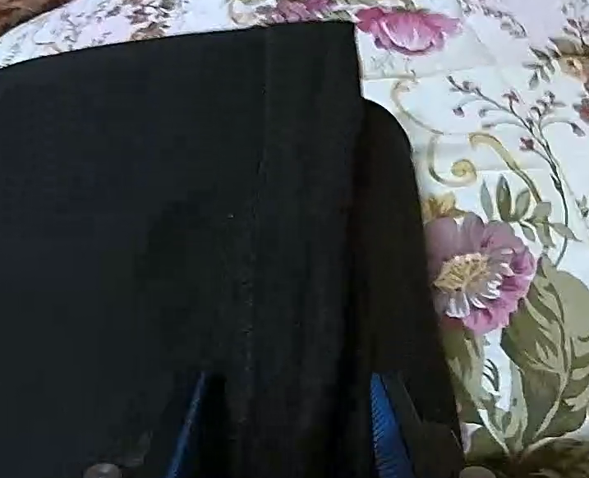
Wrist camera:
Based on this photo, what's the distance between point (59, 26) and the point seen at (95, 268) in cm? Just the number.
36.9
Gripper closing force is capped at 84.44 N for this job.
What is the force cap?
84.44 N
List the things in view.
In view are black fabric, a white cover printed with pink flowers and green leaves, and dark gripper fingers with blue parts.
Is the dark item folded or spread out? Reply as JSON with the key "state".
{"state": "folded"}
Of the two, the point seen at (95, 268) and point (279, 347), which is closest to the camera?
point (279, 347)
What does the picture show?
A folded piece of black fabric lies on a white floral cover, with parts of a gripper at the bottom edge.
